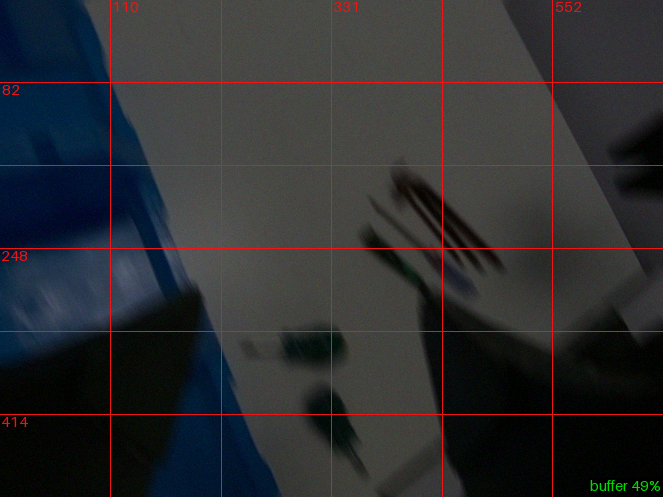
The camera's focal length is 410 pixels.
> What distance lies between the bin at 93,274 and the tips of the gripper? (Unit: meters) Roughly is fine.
0.27
